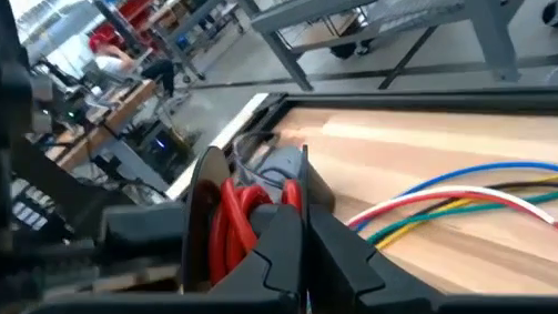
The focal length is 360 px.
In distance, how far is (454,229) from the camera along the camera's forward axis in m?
0.312

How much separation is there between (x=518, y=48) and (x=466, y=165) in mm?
1618

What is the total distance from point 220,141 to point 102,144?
1.373 meters

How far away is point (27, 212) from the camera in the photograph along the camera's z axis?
71.71 inches

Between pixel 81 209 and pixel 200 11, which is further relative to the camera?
pixel 200 11

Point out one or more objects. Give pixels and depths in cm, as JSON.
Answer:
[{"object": "small black-and-red coil", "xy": [236, 213], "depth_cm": 12.0}]

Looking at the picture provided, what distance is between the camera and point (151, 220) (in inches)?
5.09

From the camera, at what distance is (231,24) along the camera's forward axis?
520.2 centimetres

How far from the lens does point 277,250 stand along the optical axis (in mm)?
75

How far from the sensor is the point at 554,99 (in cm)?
32.7

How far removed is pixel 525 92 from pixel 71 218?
22.24 inches

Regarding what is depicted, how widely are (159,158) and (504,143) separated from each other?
8.298ft

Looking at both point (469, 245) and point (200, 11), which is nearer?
point (469, 245)

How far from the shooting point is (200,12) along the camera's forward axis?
467.9cm

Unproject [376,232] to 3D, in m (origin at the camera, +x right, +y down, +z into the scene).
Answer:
(0.096, 0.075, 0.358)

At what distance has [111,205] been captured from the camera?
52.1 centimetres

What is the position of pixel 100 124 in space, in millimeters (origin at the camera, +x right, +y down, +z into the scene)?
(-937, -168, 1850)

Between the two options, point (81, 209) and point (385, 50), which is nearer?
point (81, 209)
